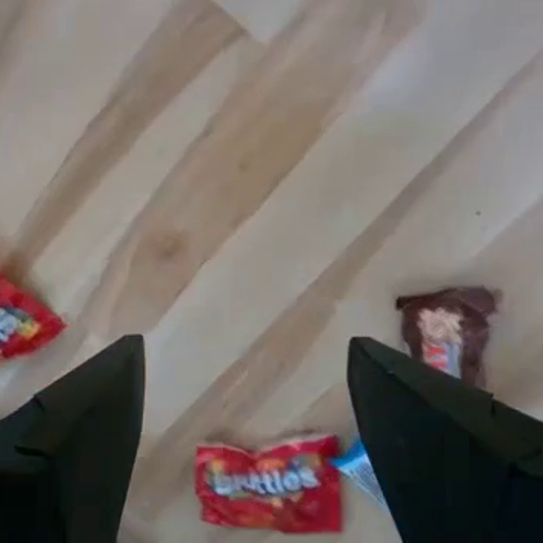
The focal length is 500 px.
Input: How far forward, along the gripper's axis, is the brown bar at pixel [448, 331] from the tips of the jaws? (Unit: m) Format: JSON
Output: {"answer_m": 0.101}
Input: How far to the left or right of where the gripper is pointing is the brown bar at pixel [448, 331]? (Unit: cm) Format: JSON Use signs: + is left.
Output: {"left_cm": -9.8}
